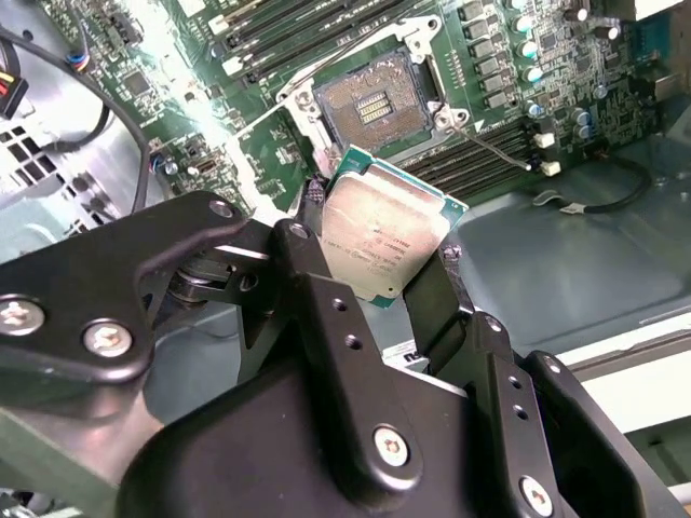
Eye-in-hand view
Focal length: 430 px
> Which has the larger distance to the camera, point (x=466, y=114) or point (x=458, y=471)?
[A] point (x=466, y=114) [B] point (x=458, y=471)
A
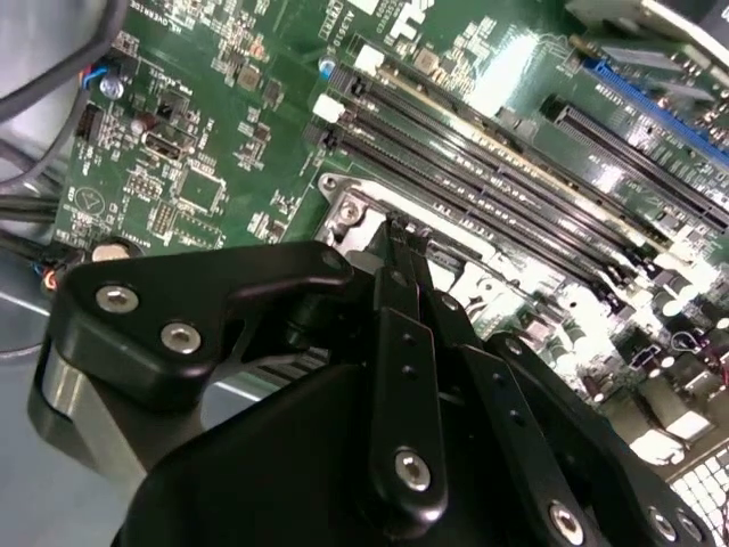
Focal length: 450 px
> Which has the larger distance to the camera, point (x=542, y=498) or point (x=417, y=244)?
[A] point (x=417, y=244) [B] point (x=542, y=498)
A
